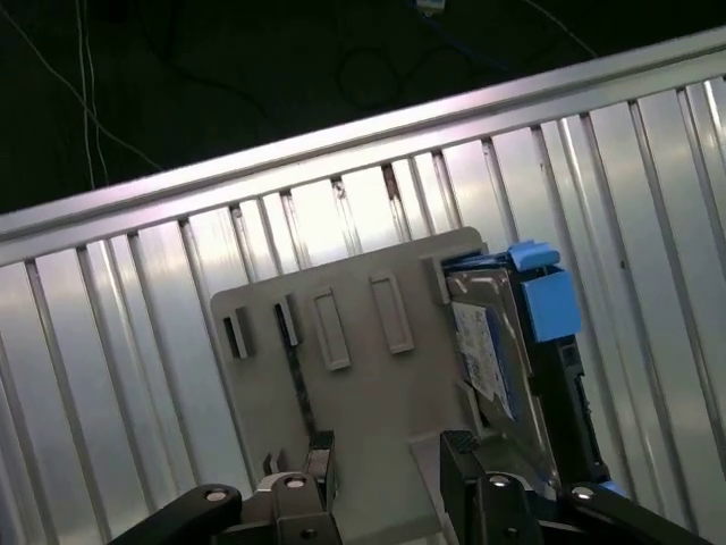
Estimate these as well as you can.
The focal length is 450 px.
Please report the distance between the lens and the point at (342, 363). approx. 324 mm
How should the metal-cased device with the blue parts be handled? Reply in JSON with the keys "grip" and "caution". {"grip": "Hold it gently but firmly by its sides", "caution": "Avoid dropping it, knocking it or squeezing the blue parts hard"}
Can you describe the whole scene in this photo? A black two-fingered gripper reaches in from the bottom edge toward a grey plate with raised slots. A metal-cased device with a white label and bright blue parts stands at the plate's right side. Behind them is a ridged, shiny metal surface, with a dark area and a few thin cables beyond it.
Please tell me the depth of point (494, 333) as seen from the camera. approx. 225 mm
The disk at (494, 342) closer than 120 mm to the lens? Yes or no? no
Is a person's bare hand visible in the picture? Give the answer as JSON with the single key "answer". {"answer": "no"}
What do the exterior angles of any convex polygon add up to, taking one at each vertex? They add up to 360 degrees.
